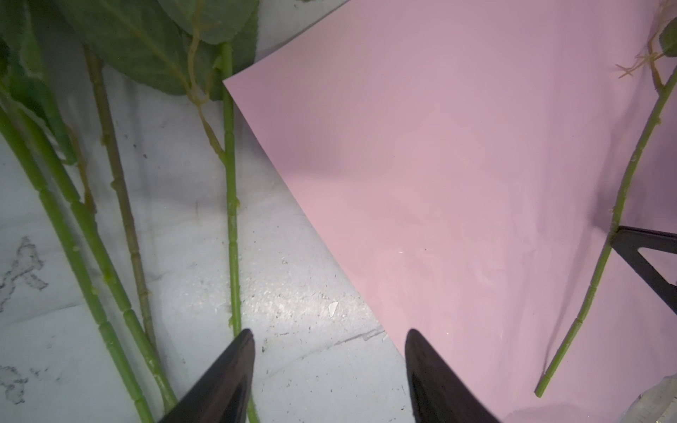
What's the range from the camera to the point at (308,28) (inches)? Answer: 5.0 inches.
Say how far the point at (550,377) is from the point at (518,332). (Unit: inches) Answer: 3.7 inches.
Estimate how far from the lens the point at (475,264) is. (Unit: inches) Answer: 7.8 inches.
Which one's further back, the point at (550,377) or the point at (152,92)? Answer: The point at (550,377).
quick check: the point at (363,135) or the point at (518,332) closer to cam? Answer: The point at (363,135).
